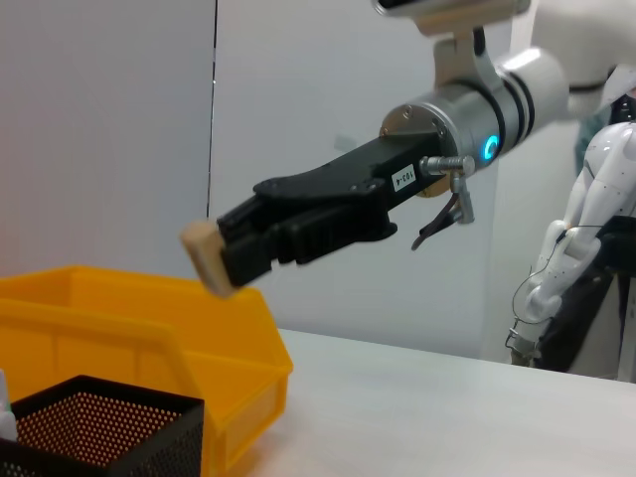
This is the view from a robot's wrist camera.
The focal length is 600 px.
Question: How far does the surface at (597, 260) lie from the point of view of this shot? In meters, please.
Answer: 1.892

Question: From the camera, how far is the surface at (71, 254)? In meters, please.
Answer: 0.615

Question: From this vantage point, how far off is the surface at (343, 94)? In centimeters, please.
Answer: 81.4

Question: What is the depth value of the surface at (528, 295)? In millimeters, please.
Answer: 1878

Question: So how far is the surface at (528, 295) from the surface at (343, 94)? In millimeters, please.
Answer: 1286

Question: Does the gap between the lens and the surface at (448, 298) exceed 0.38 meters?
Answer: Yes

